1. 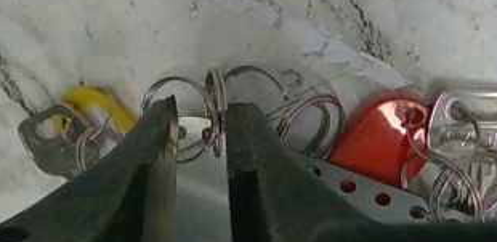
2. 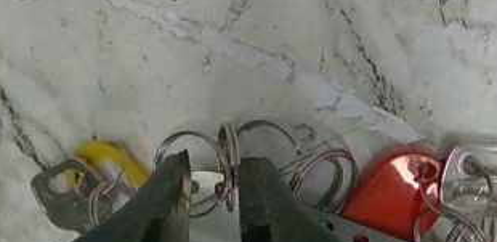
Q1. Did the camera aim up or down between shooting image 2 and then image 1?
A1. down

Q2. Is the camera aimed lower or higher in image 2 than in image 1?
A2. higher

